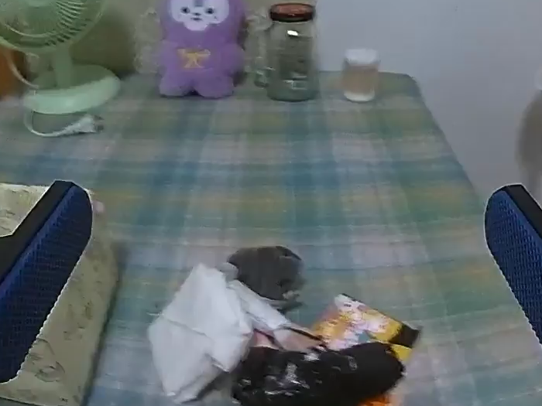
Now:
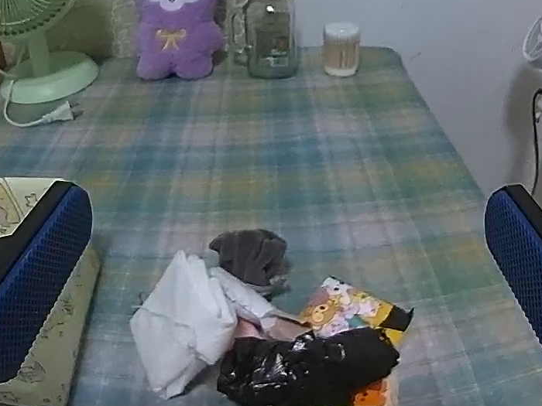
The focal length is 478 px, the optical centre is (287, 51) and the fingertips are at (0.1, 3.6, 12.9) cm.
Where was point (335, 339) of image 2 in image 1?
[345, 351]
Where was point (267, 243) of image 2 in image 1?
[283, 260]
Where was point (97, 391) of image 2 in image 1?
[112, 394]
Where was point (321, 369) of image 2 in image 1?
[331, 379]
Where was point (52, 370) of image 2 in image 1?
[71, 372]
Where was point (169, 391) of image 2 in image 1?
[183, 396]
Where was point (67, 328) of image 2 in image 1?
[87, 332]
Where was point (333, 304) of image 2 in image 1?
[344, 319]
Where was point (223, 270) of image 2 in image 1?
[241, 283]
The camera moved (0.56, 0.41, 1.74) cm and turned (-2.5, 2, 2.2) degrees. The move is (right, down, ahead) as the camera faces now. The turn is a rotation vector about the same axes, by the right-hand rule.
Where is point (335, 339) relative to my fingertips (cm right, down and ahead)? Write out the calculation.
Match in image 1: (345, 351)
Lens distortion: too large to triangulate
Depth ≈ 23.7 cm
Right of the camera ≈ 2.8 cm
Down from the camera ≈ 16.5 cm
From the fingertips = (right, down, depth) − fingertips = (2.8, 16.5, 23.7) − (0.1, 3.6, 12.9) = (2.7, 12.9, 10.8) cm
Would closing now pinch that exact spot? no
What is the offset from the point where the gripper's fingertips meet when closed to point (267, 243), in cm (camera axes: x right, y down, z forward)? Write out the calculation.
Match in image 1: (283, 260)
Lens distortion: too large to triangulate
Depth ≈ 32.9 cm
Right of the camera ≈ -1.4 cm
Down from the camera ≈ 14.1 cm
From the fingertips = (right, down, depth) − fingertips = (-1.4, 14.1, 32.9) − (0.1, 3.6, 12.9) = (-1.5, 10.5, 20.0) cm
Would closing now pinch that exact spot? no
